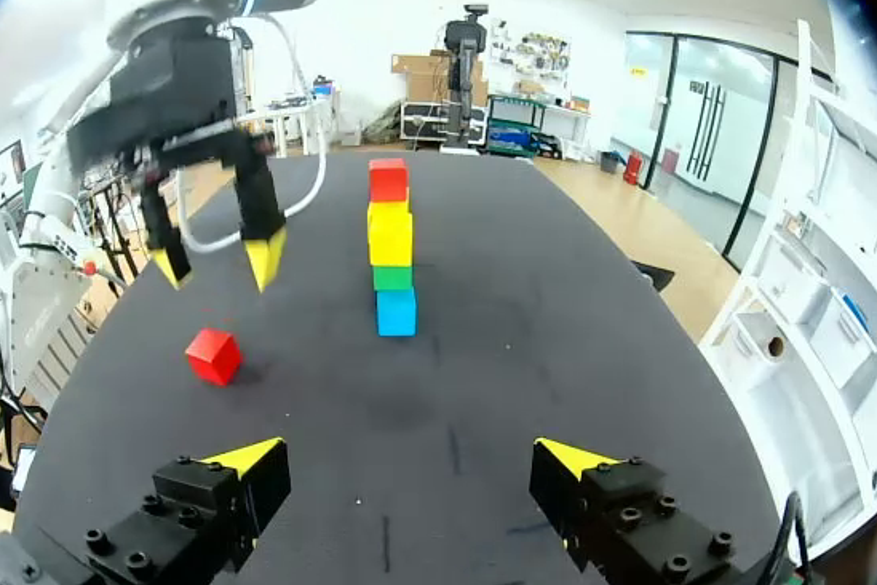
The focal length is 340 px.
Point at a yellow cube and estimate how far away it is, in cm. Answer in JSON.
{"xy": [388, 226], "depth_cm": 23.1}
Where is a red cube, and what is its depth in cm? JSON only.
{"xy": [214, 357], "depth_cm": 20.9}
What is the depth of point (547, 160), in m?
3.705
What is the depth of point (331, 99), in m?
3.023
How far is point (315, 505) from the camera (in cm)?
16.9
